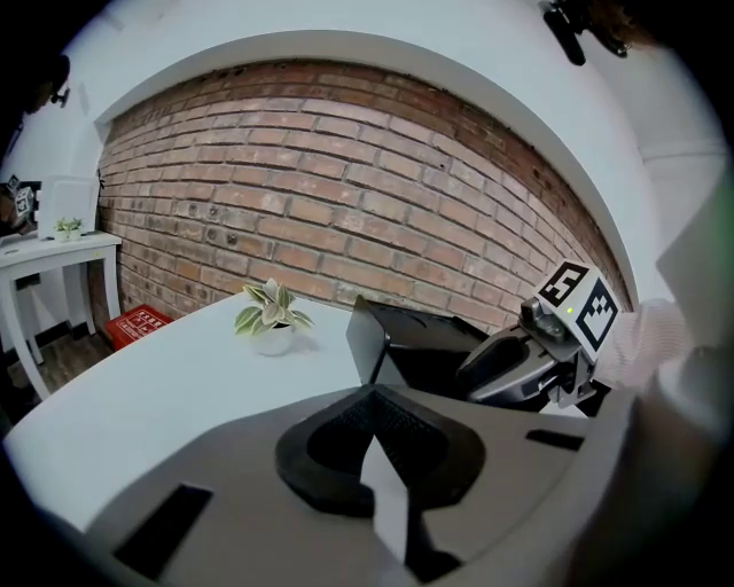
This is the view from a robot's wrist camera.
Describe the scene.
A wide fisheye view shows a white table in front of an exposed brick wall framed by a white arch. A small potted plant and a black container sit on the table, and a device carrying black-and-white square markers is on the right. Further back on the left there is another white table and a red object on the floor.
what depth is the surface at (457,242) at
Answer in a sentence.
The z-distance from the camera to the surface at (457,242) is 419 mm.
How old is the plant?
The photo can't show how old the plant is.
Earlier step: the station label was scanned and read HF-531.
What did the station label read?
The station label read HF-531.
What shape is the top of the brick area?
The top of the brick area is a curved arch.
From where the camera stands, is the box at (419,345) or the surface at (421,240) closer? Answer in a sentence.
From the camera's viewpoint, the closer of the box at (419,345) and the surface at (421,240) is the box at (419,345).
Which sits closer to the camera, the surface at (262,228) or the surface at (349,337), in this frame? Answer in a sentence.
Of the surface at (349,337) and the surface at (262,228), the one nearer the lens is the surface at (349,337).
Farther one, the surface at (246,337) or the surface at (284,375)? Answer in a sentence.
Between the surface at (284,375) and the surface at (246,337), the one that lies farther from the camera is the surface at (246,337).
